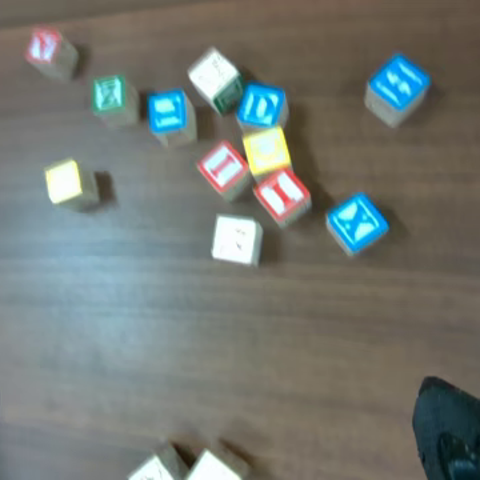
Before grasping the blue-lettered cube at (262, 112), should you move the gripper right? Yes.
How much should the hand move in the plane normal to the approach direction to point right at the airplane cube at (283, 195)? You'd move 2.1 inches to the right and 1.1 inches down.
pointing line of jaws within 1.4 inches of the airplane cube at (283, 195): No.
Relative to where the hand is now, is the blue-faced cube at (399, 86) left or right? Right.
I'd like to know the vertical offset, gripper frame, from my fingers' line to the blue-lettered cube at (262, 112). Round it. Up 1 inch.
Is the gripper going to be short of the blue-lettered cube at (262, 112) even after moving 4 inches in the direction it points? Yes.
